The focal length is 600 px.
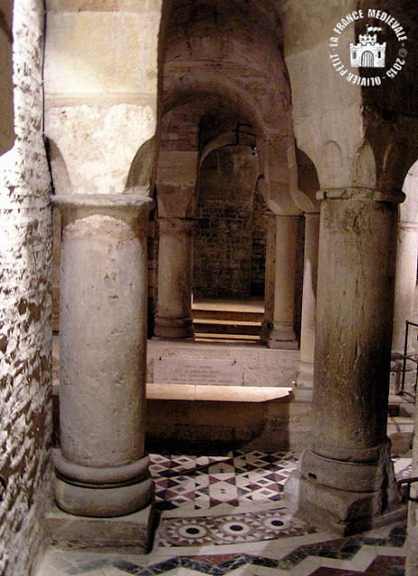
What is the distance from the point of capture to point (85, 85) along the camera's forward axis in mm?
3346

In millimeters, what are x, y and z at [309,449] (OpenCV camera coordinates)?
(695, 1114, 4137)

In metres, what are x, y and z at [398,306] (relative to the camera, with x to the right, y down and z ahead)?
(2.13, 0.21, 6.72)

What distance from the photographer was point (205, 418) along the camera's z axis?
5504 mm

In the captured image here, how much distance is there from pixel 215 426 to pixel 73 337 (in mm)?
2427

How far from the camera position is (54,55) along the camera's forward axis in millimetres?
3344

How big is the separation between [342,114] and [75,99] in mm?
1652

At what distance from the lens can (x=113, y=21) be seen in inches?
131

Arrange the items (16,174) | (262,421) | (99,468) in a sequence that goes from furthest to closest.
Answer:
1. (262,421)
2. (99,468)
3. (16,174)

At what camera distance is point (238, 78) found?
679cm

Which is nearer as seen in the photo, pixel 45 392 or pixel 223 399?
pixel 45 392

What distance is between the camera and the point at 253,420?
5.57 meters

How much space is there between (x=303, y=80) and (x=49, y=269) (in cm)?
207

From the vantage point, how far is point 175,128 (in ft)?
28.0

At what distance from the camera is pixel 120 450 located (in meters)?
3.52

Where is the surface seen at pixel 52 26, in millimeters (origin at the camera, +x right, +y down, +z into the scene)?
(-870, -1452, 3334)

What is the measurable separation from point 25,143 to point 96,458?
1.81 m

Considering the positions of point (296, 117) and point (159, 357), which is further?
point (159, 357)

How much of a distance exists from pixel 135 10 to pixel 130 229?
121cm

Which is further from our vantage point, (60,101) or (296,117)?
(296,117)

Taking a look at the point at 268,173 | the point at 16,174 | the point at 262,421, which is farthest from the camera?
the point at 268,173

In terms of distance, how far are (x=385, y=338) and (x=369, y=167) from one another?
1116 mm

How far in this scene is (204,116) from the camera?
8.61 metres
